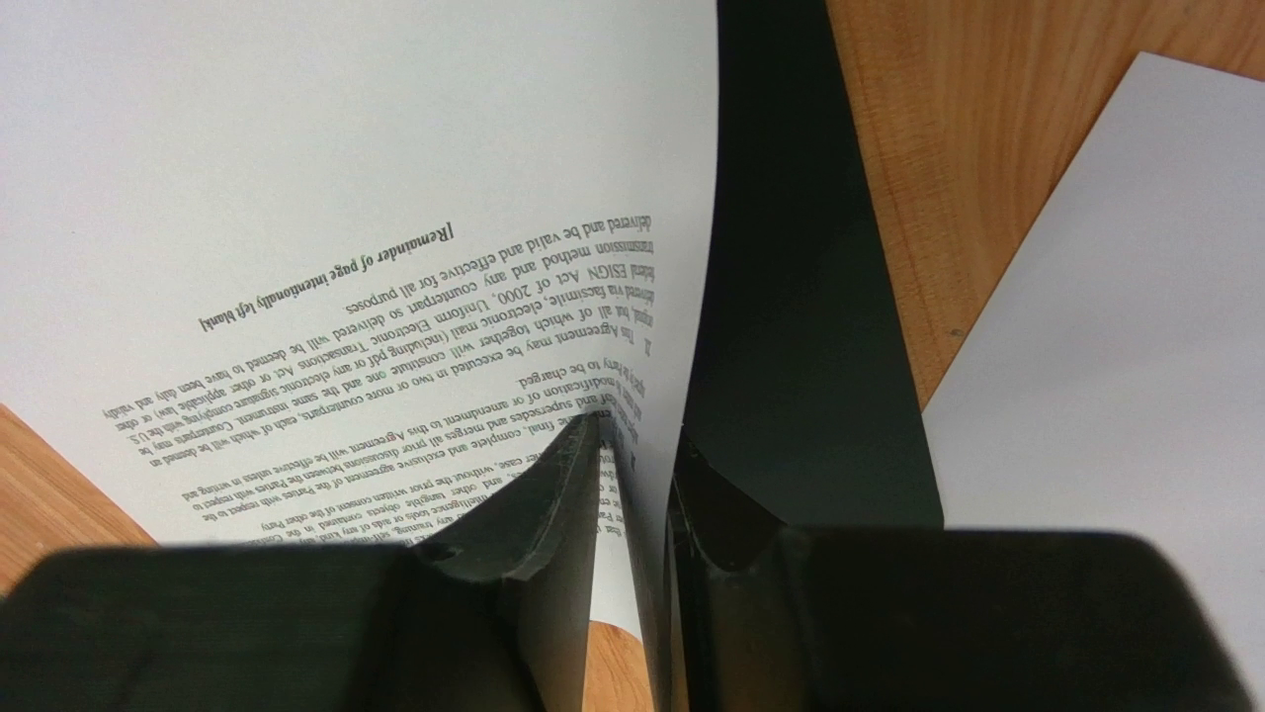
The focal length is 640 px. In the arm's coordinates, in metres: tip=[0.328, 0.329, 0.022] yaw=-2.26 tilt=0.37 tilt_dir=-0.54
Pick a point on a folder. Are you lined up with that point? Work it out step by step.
Folder: pixel (802, 297)
Going straight down, the gripper lands at: (621, 427)
Offset right in the image ≈ 0.037 m
Offset up in the image ≈ 0.035 m
Image right, in the arm's axes = (cos(yaw), sin(yaw)) = (cos(-2.26), sin(-2.26)) = (-0.636, -0.772)
Image up, in the arm's axes = (-sin(yaw), cos(yaw)) = (0.772, -0.636)
Move = offset right × image right + offset up × image up = 0.037 × (-0.636, -0.772) + 0.035 × (0.772, -0.636) = (0.003, -0.051) m
Target = tip + move = (0.328, 0.329) + (0.003, -0.051) = (0.331, 0.278) m
Length of the move = √(0.003² + (-0.051)²) = 0.051 m
Lined up (within 0.02 m)? 0.051 ≥ 0.02, so no
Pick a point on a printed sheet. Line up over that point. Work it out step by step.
Printed sheet: pixel (372, 193)
Going straight down, the gripper lands at: (621, 427)
Offset right in the image ≈ -0.046 m
Offset up in the image ≈ 0.056 m
Image right, in the arm's axes = (cos(yaw), sin(yaw)) = (cos(-2.26), sin(-2.26)) = (-0.636, -0.772)
Image up, in the arm's axes = (-sin(yaw), cos(yaw)) = (0.772, -0.636)
Move = offset right × image right + offset up × image up = -0.046 × (-0.636, -0.772) + 0.056 × (0.772, -0.636) = (0.072, 0.000) m
Target = tip + move = (0.328, 0.329) + (0.072, 0.000) = (0.400, 0.329) m
Length of the move = √(0.072² + 0.000²) = 0.072 m
Already lined up (within 0.02 m)? 0.072 ≥ 0.02, so no
